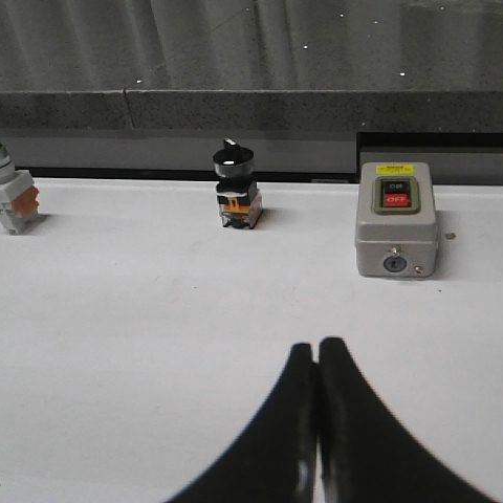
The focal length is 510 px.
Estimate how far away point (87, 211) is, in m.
0.502
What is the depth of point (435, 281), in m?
0.383
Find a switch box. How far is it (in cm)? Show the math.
Location: (396, 220)
Opposite edges: (356, 220), (436, 220)
Span in the image = 436 - 356 = 80 px
Physical span ~ 5.5 cm
Depth = focal length * physical span / span in the image = 510 * 5.5 / 80 = 35.1 cm
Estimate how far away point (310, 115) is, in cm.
47.6
